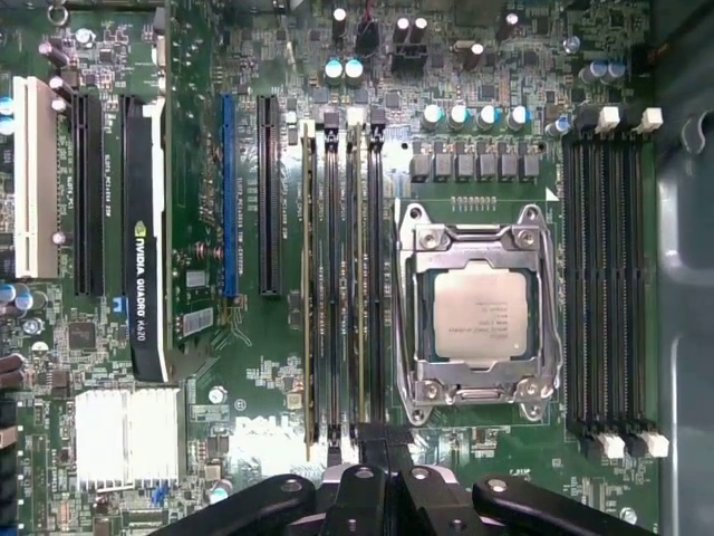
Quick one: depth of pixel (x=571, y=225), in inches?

8.1 in.

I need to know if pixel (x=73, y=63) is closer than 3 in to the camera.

No.

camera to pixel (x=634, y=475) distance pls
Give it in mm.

212 mm.

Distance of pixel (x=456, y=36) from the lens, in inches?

8.3 in.

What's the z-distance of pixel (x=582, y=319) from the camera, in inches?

8.3 in.

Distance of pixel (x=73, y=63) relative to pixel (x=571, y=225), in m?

0.243 m.

